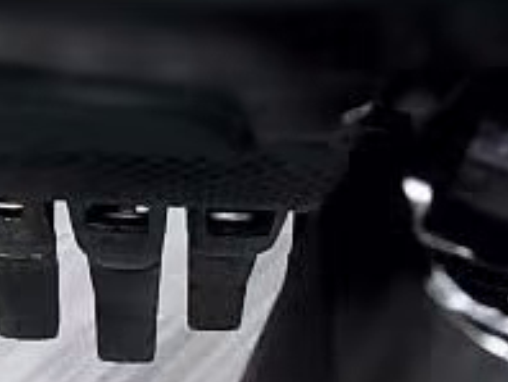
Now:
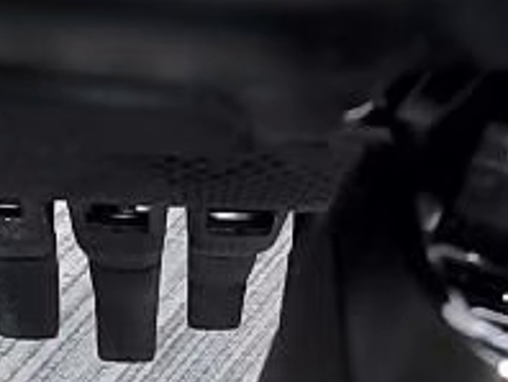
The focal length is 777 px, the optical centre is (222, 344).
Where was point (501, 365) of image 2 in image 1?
moved
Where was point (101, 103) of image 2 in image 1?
on the gripper
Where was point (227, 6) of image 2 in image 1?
on the gripper
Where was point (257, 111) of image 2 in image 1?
on the gripper
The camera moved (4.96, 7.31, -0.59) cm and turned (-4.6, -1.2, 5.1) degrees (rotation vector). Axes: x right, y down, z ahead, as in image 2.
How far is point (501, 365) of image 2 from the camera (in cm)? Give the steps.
Match in image 1: it moved, so can't triangulate
Depth: about 5.7 cm
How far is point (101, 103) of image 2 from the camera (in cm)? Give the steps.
Match in image 1: it moves with the camera, so can't triangulate
Depth: about 6.1 cm
